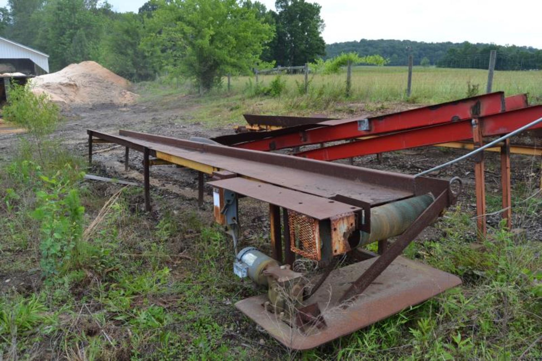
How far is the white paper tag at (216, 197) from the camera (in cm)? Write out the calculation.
Edges: (216, 188), (216, 206)
Physical size ≈ 12.9 cm
Size in pixels = 206 - 188 = 18 px
Focal length ≈ 450 px
Distance = focal length * physical size / size in pixels = 450 * 12.9 / 18 = 322.5 cm
